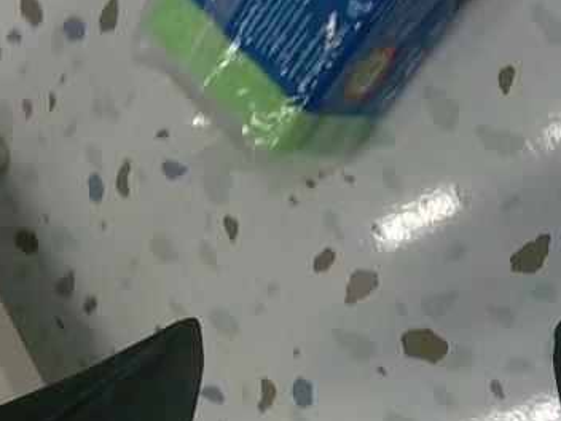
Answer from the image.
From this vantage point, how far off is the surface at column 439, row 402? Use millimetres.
The depth is 260 mm.

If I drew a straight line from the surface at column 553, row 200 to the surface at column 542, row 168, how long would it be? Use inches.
0.5 in or so.

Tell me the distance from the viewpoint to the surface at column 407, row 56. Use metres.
Its depth is about 0.226 m.

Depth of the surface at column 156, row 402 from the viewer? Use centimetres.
Approximately 12.2 cm.

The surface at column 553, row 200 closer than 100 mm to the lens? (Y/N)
N.

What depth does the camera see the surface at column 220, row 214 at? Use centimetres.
I'd say 31.0 cm.

